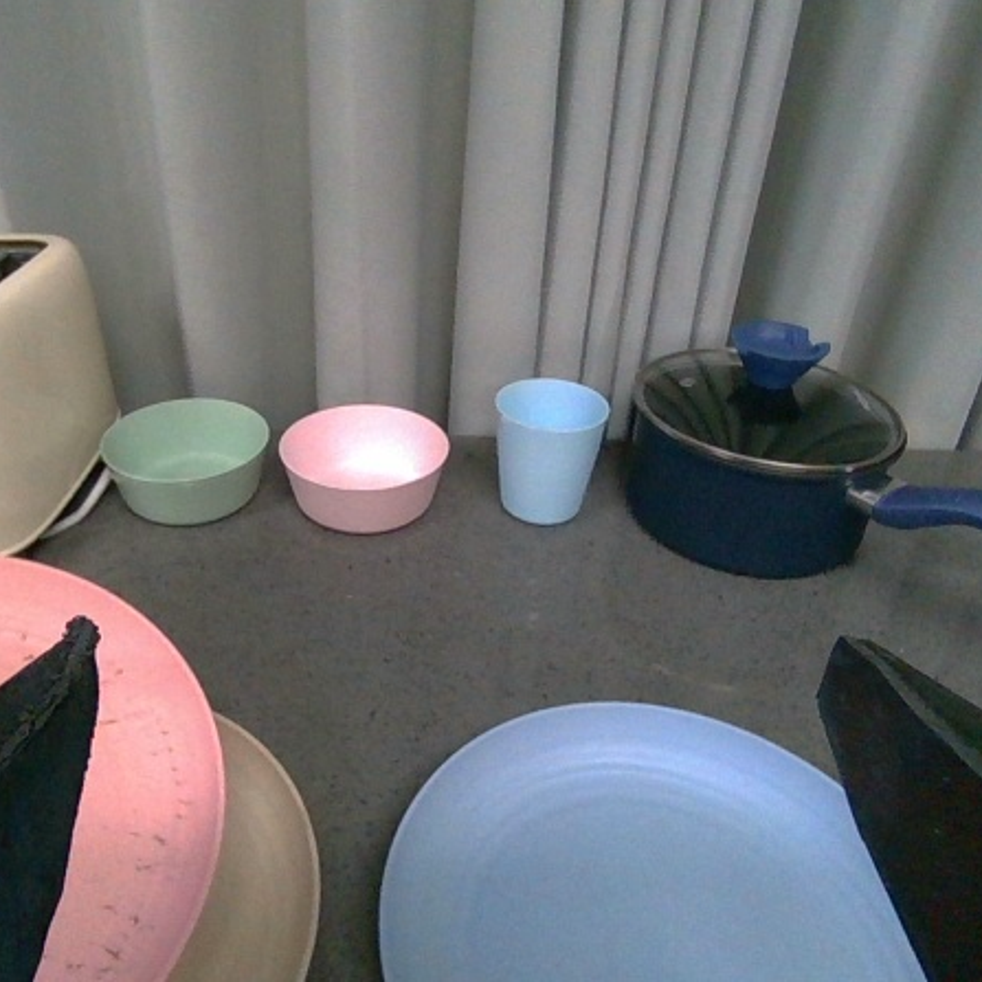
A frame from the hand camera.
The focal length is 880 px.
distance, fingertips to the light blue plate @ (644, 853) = 0.33 metres
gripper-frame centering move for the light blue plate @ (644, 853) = right by 0.11 metres, down by 0.27 metres
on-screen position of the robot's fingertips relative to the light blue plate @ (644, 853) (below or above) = above
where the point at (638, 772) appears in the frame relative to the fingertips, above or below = below
